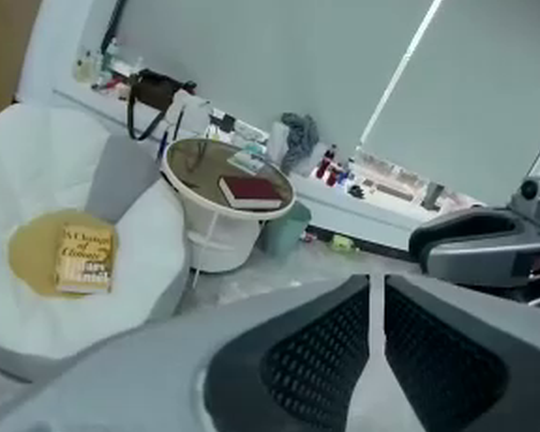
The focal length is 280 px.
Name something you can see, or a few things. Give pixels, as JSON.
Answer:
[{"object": "yellow book", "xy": [85, 256]}]

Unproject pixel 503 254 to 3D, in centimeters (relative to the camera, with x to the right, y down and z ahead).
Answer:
(14.9, 3.6, 15.0)

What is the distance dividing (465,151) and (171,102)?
206.1 centimetres

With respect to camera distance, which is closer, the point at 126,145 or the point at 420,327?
the point at 420,327

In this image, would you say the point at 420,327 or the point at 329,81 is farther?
the point at 329,81

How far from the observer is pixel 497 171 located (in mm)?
1848

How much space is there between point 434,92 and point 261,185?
4.378 ft

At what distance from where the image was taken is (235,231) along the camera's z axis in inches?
57.31

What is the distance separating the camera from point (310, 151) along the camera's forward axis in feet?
5.352

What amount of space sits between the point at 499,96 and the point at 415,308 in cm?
233.4

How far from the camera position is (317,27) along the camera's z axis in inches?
56.70

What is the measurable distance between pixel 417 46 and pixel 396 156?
0.799 metres

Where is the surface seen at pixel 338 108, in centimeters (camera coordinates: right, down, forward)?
(40.4, -67.8, 168.4)

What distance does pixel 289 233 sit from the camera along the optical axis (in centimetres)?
161.7

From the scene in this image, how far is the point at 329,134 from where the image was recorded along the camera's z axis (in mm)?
1782

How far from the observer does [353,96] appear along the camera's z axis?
1637 mm

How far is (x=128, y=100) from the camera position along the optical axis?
1.592 m

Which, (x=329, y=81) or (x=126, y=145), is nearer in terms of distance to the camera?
(x=126, y=145)
